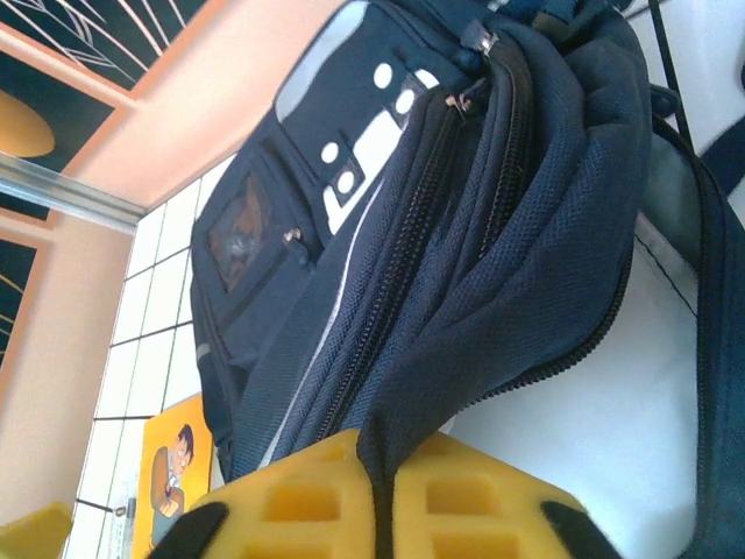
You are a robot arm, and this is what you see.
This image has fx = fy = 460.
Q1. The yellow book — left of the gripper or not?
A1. Yes.

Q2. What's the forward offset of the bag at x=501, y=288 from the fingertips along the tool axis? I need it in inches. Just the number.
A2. 0.8

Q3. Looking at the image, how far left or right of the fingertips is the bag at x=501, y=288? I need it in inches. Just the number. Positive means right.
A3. +1.0

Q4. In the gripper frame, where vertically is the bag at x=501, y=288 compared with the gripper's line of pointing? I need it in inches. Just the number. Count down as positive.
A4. -1.1

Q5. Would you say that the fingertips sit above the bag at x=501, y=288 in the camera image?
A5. No.

